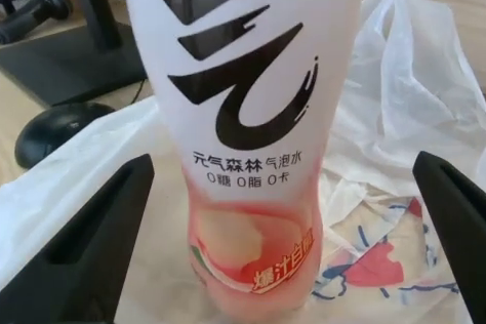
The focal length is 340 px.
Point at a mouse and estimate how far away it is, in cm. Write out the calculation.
Position in the image: (52, 127)
Endpoints: (14, 155), (90, 103)
Apparent size = √((90 - 14)² + (155 - 103)²) = 92 px
Actual size ≈ 7.3 cm
Depth = focal length × actual size / apparent size = 340 × 7.3 / 92 = 27.0 cm
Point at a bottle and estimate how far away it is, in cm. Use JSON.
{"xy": [220, 68], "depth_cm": 7.2}
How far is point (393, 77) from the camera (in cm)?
21.5
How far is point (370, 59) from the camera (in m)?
0.219
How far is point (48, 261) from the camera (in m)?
0.075
